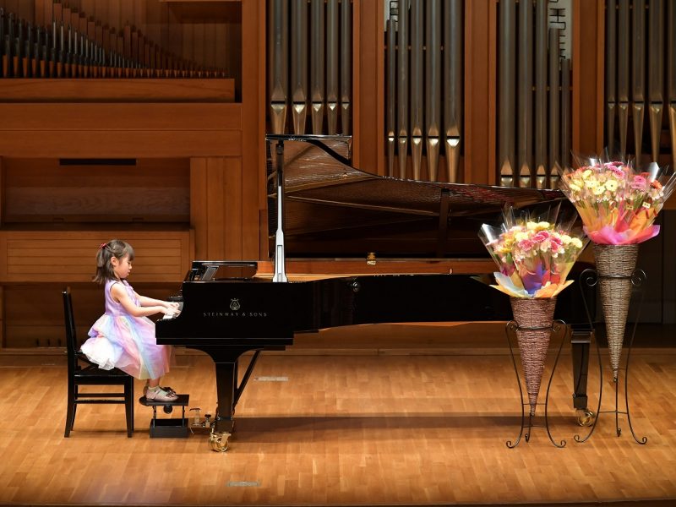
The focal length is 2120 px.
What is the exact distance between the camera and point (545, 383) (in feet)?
39.9

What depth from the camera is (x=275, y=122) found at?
13619mm

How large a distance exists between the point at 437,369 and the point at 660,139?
2293mm

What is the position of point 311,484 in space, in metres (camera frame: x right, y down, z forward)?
(-0.11, 0.91, 8.40)

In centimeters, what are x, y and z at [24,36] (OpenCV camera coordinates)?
(-205, -142, 1391)

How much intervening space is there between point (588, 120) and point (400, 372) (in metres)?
2.22

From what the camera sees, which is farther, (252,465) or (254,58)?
(254,58)

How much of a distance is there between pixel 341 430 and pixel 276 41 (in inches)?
165

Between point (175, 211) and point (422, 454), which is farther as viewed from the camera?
point (175, 211)

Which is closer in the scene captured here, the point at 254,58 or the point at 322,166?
the point at 322,166

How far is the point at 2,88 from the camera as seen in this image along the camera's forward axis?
1377cm

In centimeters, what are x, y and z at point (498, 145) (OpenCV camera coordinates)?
(105, -71, 1392)

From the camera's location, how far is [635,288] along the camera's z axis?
15.4m

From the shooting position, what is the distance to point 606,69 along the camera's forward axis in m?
13.9

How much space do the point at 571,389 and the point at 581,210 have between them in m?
2.68

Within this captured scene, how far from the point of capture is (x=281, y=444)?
9575 millimetres

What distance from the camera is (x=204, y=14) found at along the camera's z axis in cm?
1436

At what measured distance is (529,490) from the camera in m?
8.22

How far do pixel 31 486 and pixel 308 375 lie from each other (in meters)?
4.53

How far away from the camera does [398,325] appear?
46.0ft

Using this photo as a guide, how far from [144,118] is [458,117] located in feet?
6.67
